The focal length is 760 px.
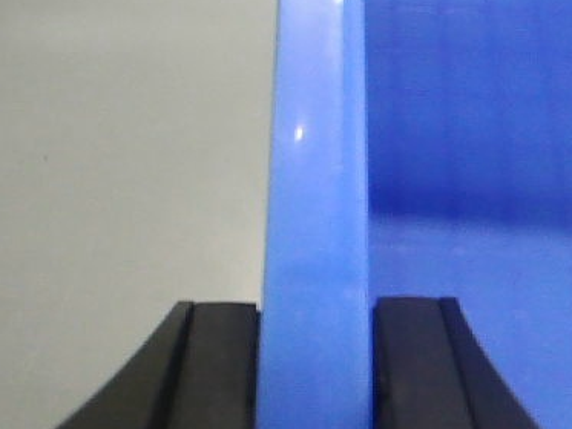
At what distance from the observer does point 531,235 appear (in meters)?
0.274

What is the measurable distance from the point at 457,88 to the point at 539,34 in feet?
0.137

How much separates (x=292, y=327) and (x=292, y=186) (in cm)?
1.8

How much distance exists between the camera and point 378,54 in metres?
0.328

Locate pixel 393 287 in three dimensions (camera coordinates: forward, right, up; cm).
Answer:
(29.7, 4.2, -2.8)

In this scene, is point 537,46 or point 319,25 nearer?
point 319,25

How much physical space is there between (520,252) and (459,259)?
22mm

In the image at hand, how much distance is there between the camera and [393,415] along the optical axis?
8.9 centimetres

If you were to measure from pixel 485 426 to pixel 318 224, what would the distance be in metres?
0.042

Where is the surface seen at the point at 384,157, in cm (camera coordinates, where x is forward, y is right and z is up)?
(32.0, 4.2, 2.4)

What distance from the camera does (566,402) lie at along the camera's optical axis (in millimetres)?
278

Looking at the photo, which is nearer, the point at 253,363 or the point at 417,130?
the point at 253,363

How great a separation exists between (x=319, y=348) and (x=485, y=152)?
21.7cm

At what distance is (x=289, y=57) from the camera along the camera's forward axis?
120 millimetres

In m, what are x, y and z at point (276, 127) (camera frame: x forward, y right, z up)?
(0.116, -0.001, 0.013)

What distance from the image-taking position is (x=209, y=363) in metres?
0.098

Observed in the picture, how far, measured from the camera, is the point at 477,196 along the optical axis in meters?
0.287

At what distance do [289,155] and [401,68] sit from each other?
0.236 meters

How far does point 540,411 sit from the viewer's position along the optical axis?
0.936ft

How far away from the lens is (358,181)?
11.4cm

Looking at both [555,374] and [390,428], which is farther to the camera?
[555,374]
